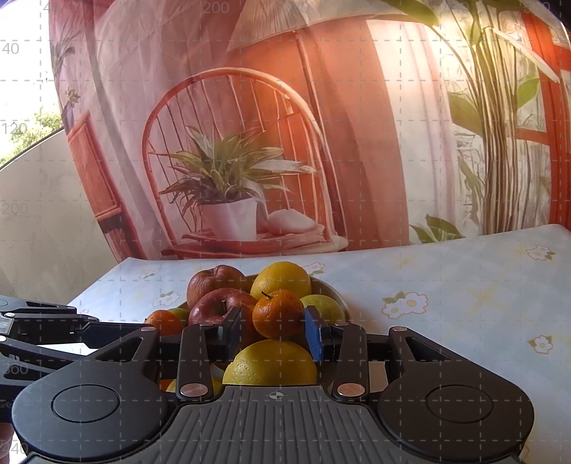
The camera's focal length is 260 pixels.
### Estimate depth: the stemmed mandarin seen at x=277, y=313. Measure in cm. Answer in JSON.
{"value_cm": 16.4}

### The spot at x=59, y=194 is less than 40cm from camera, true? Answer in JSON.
{"value": false}

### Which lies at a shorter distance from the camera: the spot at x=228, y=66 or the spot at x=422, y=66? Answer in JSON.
{"value": "spot at x=422, y=66"}

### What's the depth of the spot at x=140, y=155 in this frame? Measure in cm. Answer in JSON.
{"value_cm": 52.5}

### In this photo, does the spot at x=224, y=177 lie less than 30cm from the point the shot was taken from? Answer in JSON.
{"value": false}

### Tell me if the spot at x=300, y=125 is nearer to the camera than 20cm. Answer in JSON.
{"value": false}

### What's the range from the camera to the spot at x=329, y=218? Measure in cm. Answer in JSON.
{"value_cm": 44.4}

